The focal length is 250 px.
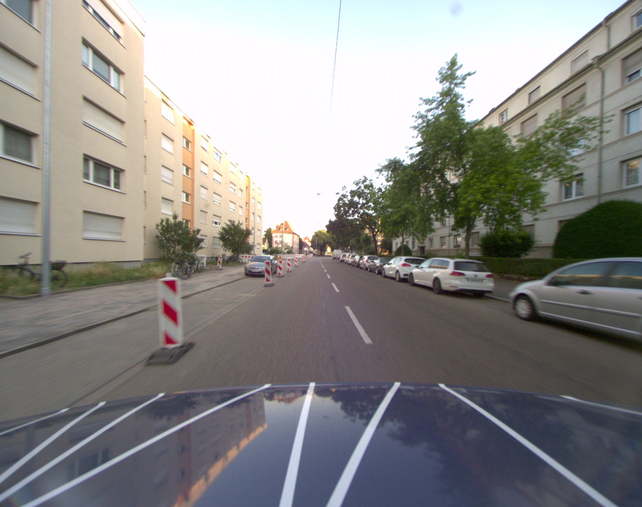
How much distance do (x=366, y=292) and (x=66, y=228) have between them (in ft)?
45.0

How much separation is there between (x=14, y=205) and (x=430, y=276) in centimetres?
1651

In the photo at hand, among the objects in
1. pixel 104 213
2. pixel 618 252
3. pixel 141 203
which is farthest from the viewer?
pixel 141 203

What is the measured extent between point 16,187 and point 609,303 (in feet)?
56.8

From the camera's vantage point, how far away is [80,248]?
11625mm

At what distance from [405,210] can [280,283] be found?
1759 centimetres

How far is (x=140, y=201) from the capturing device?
50.5ft

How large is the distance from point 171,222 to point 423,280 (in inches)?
850

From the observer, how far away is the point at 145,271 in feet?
44.9

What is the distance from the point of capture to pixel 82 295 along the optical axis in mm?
8603

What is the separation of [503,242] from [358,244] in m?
38.3

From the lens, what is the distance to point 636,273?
4.11m

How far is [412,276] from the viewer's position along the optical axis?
1232 centimetres

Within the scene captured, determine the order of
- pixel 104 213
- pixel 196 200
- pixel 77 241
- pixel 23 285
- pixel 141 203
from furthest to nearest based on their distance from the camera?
pixel 196 200 → pixel 141 203 → pixel 104 213 → pixel 77 241 → pixel 23 285

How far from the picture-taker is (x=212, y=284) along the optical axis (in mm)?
12594

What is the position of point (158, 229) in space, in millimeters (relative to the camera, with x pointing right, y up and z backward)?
(-13673, 2036, -20684)

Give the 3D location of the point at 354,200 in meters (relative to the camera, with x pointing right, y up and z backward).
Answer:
(4.86, 7.88, -37.79)

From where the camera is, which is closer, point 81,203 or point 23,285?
point 23,285

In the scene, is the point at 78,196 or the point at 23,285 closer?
the point at 23,285

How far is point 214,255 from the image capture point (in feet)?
101

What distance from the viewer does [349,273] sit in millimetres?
20384

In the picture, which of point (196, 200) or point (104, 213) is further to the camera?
point (196, 200)

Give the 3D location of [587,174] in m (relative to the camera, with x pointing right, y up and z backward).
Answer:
(17.49, 5.20, -17.20)
